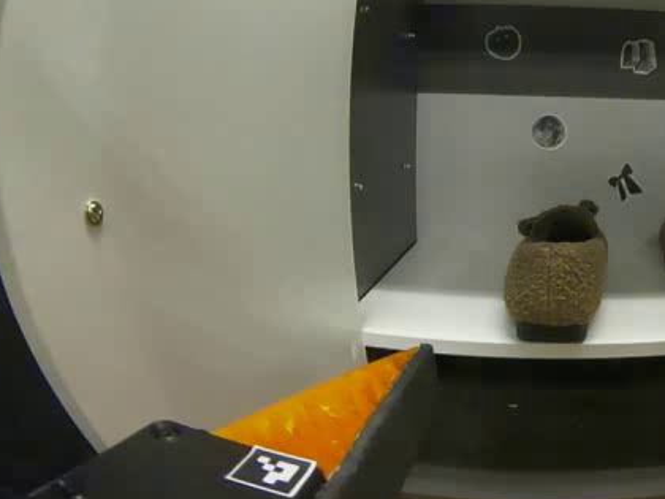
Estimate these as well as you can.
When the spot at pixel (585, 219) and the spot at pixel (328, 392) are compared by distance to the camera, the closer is the spot at pixel (328, 392).
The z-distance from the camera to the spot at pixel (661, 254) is 483 millimeters.
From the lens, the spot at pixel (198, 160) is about 203 millimeters away.
